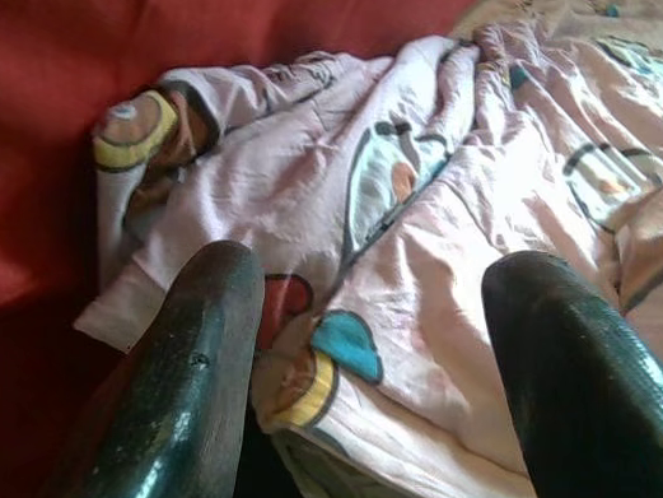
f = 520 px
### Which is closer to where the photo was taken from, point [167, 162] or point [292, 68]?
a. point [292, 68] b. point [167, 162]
b. point [167, 162]

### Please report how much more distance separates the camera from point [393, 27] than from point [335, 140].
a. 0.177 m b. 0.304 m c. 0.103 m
a. 0.177 m

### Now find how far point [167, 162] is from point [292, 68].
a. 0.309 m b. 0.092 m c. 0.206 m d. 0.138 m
d. 0.138 m

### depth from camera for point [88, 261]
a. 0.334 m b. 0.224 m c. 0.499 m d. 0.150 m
a. 0.334 m

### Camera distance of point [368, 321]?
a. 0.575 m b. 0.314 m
b. 0.314 m

